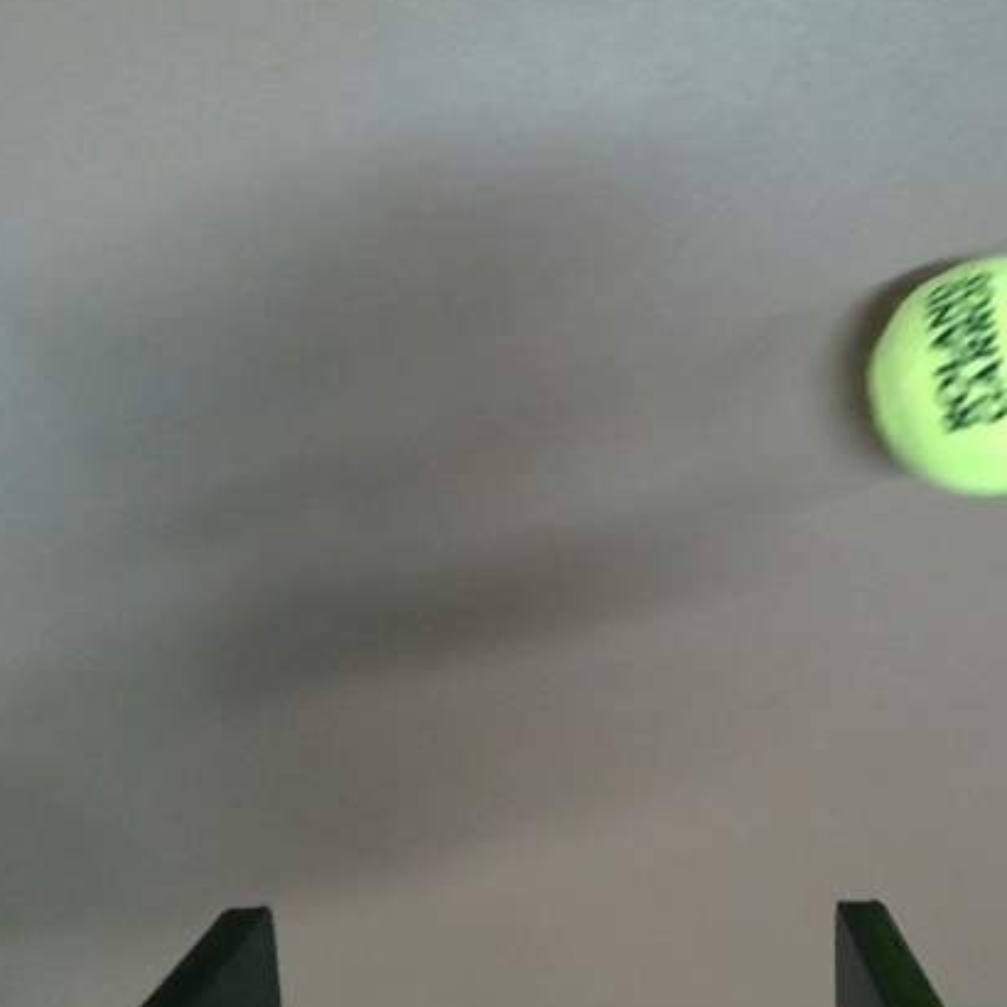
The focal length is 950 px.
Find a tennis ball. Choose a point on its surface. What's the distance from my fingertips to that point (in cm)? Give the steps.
Where the fingertips would meet: pixel (556, 922), depth ~ 16.4 cm
Tennis ball: pixel (998, 364), depth ~ 25.0 cm
Ahead = object depth - fingertip depth = 25.0 - 16.4 = 8.6 cm
Right of the fingertips ~ 11.1 cm
Down from the fingertips ~ -11.6 cm
Straight-line distance = sqrt(ahead**2 + right**2 + down**2) = sqrt(8.6**2 + 11.1**2 + (-11.6)**2) = 18.2 cm
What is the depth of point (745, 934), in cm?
41.1
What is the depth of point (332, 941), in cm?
39.9
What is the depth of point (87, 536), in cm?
31.9
